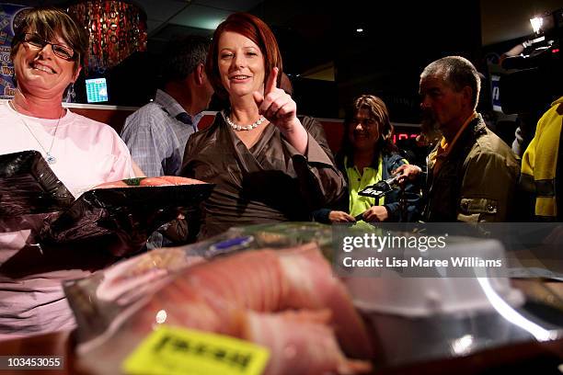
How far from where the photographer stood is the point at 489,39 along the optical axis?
3.35m

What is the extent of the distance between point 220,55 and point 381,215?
1.13 m

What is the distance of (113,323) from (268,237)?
0.55ft

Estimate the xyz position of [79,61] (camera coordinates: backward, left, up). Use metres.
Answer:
(-1.12, 0.50, 0.31)

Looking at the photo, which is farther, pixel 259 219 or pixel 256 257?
pixel 259 219

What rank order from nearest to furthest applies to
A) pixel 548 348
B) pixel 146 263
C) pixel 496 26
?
pixel 548 348 < pixel 146 263 < pixel 496 26

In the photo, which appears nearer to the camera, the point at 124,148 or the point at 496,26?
the point at 124,148

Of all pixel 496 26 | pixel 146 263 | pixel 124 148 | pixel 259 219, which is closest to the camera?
pixel 146 263

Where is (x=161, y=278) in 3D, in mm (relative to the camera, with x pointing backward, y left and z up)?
(-393, 104, -79)

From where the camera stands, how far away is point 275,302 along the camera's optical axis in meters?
0.36

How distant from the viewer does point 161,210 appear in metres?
0.71

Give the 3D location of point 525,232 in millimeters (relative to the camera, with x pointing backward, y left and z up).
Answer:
(-810, -436, -80)

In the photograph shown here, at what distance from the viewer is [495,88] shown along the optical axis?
2213mm

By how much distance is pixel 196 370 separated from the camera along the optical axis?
29 centimetres

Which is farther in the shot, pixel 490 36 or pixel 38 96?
pixel 490 36

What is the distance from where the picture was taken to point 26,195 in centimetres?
72

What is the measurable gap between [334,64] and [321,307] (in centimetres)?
322

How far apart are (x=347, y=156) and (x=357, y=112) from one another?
239 mm

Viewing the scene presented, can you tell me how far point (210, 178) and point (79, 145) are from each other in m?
0.36

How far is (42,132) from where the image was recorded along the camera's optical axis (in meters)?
1.09

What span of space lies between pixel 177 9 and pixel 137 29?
945 millimetres

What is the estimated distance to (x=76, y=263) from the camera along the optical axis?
1002 mm

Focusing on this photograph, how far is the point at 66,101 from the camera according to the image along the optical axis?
7.50ft
